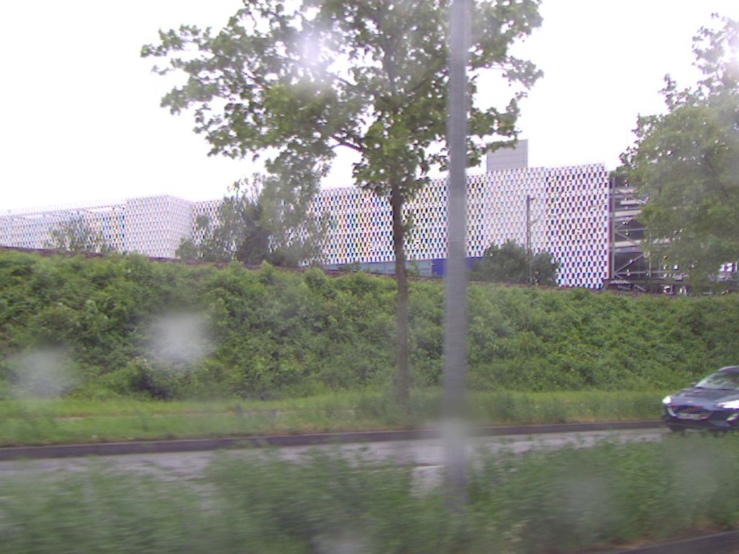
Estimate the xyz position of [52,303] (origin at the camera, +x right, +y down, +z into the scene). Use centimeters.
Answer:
(-1116, 86, 2657)

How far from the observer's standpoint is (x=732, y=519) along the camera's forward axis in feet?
22.6

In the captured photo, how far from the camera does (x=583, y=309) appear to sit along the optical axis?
148ft

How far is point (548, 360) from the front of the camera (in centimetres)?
3727

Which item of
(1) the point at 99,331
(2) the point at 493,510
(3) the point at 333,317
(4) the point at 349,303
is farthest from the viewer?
(4) the point at 349,303

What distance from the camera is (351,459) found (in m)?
5.99

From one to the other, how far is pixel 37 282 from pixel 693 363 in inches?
1372

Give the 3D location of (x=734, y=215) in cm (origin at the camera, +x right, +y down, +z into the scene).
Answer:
(1006, -157, 2348)

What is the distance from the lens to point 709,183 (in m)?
24.8

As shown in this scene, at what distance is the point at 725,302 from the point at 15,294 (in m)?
47.6

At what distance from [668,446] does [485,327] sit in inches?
1198

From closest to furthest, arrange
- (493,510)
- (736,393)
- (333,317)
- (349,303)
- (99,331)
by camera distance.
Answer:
1. (493,510)
2. (736,393)
3. (99,331)
4. (333,317)
5. (349,303)

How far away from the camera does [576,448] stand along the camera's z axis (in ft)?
24.8

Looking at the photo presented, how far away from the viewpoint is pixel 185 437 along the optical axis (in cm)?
1217

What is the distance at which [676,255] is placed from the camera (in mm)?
29071

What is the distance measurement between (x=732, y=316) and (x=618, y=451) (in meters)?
51.5

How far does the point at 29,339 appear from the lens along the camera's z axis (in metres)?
25.4

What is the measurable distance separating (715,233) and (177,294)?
19127 millimetres

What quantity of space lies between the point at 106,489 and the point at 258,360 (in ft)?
78.1

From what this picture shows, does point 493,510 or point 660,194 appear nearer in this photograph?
point 493,510

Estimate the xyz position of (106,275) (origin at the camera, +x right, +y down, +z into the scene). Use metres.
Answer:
(-10.55, -0.07, 30.56)

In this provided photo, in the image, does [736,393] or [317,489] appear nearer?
[317,489]

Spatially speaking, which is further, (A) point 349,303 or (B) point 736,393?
(A) point 349,303
